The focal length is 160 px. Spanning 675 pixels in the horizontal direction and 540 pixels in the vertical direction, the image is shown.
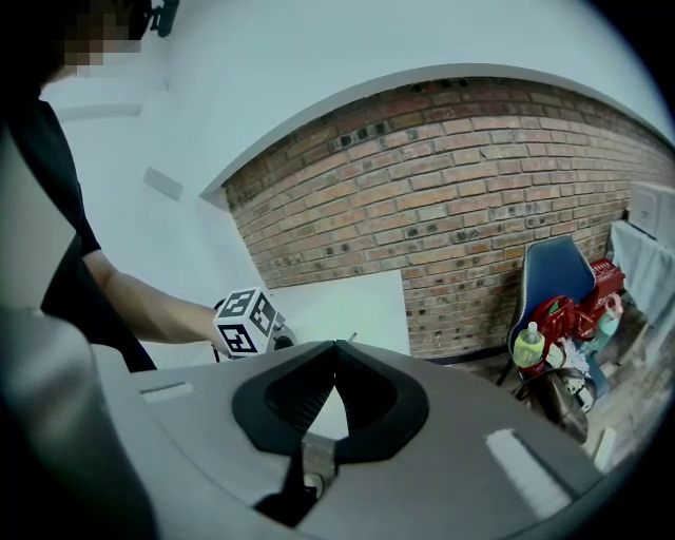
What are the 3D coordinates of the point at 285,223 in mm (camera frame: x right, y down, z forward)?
(-258, -205, 737)

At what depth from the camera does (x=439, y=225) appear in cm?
55.2

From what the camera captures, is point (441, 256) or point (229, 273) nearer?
point (441, 256)

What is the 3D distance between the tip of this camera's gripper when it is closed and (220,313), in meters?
0.177

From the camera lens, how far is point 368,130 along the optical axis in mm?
476

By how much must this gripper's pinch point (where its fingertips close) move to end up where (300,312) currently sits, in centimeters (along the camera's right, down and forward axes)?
(-15.0, 14.1, 51.8)

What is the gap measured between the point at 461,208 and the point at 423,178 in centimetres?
18.6

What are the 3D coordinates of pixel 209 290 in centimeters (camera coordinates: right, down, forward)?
(-65.3, 12.8, 67.1)

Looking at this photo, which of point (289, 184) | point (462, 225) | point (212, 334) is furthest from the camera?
point (289, 184)

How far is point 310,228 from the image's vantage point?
0.713 meters

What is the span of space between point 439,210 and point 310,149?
0.563 meters

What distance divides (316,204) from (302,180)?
4.75 inches

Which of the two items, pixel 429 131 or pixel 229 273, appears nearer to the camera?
pixel 429 131

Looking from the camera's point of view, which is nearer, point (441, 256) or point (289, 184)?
point (441, 256)

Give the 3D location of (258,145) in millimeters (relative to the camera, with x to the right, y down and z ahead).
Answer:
(-306, -462, 489)

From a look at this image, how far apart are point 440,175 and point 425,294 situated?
0.517m

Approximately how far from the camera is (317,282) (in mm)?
832

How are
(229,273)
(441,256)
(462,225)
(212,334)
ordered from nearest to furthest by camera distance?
1. (212,334)
2. (462,225)
3. (441,256)
4. (229,273)

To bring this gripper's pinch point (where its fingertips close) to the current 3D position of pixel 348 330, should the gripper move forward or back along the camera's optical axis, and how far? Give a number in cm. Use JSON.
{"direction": "forward", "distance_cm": 34.5}

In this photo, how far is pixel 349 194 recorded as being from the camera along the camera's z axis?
0.603m

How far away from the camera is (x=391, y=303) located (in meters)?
0.498

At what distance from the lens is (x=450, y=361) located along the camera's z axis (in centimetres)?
84.0

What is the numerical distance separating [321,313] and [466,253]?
64.1 centimetres

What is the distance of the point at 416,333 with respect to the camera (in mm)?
815

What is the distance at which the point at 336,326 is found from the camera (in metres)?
0.486

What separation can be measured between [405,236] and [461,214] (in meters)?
0.241

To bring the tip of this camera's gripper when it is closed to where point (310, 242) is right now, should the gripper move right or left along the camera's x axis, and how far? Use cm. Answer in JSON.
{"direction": "left", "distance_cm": 12.6}
